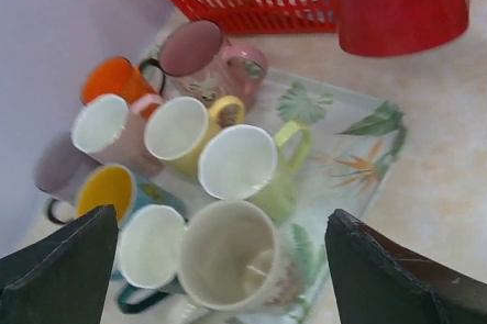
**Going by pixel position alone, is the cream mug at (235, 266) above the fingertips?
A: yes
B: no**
B: no

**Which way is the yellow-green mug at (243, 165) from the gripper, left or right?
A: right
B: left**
A: right

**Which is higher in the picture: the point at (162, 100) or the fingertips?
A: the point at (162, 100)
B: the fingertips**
A: the point at (162, 100)

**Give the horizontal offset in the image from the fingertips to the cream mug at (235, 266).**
Right 1.9 cm

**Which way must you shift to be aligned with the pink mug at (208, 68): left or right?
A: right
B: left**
B: left

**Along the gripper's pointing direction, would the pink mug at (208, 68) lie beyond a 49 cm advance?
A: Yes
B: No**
B: No

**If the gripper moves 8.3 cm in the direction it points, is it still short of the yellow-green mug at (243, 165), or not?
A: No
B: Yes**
B: Yes

